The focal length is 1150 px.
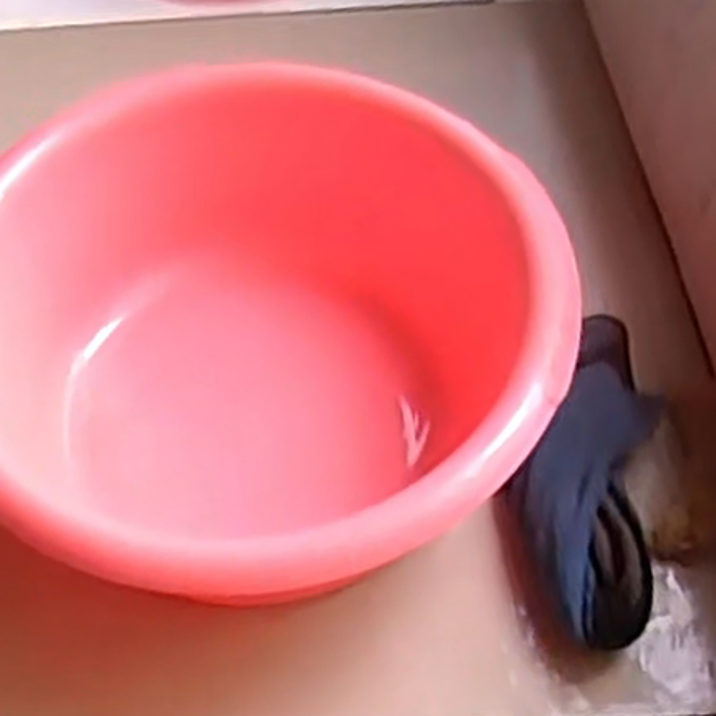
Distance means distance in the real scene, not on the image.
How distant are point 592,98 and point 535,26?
3.09 inches

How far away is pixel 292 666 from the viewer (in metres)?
0.628

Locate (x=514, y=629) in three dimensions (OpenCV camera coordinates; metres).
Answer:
(0.083, 0.144, 0.636)

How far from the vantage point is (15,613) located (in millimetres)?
641

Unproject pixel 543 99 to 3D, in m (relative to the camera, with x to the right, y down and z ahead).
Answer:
(0.155, -0.216, 0.944)

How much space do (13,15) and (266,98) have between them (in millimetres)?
392

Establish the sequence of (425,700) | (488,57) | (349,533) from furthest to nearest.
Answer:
(488,57)
(425,700)
(349,533)

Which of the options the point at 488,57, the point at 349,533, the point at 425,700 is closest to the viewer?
the point at 349,533

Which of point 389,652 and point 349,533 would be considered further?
point 389,652

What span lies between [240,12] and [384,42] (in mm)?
126

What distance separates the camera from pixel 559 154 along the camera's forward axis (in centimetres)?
95.0

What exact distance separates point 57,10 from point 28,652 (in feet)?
1.849

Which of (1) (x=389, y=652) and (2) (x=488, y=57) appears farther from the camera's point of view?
(2) (x=488, y=57)

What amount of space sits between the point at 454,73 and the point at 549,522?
0.459 metres

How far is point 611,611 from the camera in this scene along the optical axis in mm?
603

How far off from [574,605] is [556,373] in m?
0.126

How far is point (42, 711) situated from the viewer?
616mm

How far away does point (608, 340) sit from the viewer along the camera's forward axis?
2.304 ft

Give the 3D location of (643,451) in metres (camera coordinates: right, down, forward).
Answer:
(0.165, 0.052, 0.678)

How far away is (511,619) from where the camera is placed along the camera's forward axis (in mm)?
638

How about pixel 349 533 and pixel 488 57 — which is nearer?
pixel 349 533

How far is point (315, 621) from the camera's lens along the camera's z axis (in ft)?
2.093

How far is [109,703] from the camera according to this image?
61.7 centimetres
